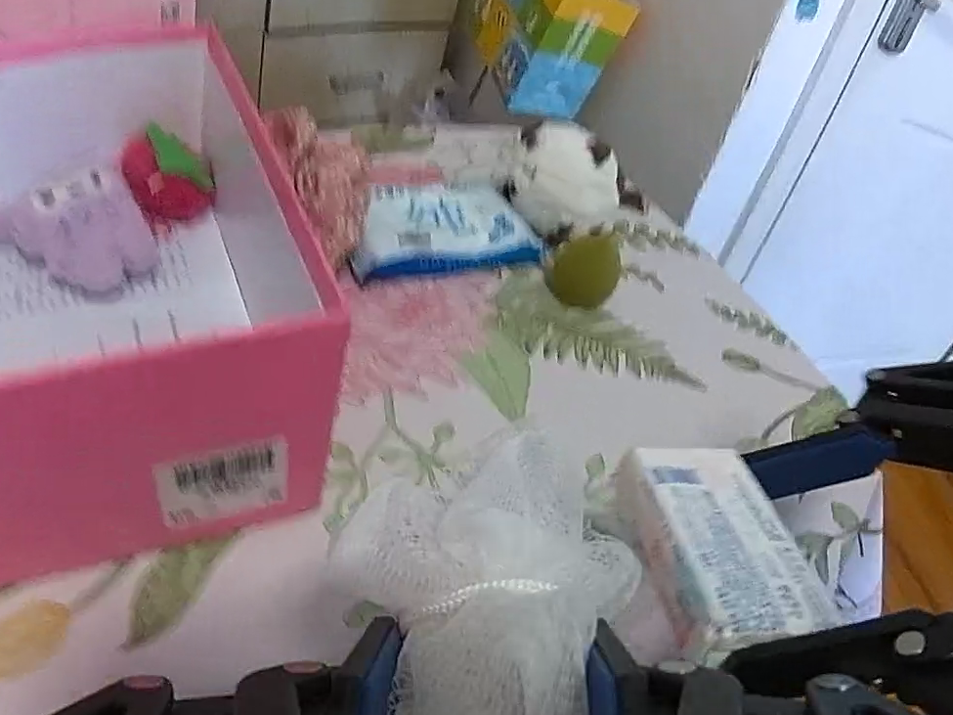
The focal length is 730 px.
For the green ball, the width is 4.6 cm.
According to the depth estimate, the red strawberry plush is 37.0 cm from the camera.
